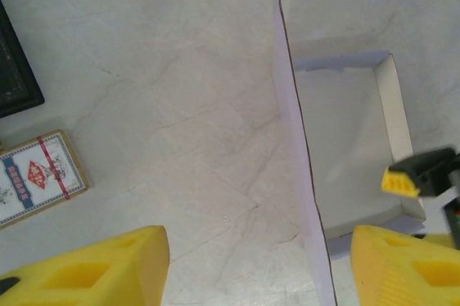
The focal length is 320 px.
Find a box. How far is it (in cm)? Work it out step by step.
Location: (31, 167)
Edges: (18, 146), (45, 207)
Size in the image = √((45 - 18)² + (207 - 146)²) = 67 px
Physical size ≈ 5.6 cm
Depth = focal length × physical size / size in the image = 320 × 5.6 / 67 = 26.7 cm
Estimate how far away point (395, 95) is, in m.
0.386
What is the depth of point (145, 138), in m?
0.312
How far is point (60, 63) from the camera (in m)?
0.297
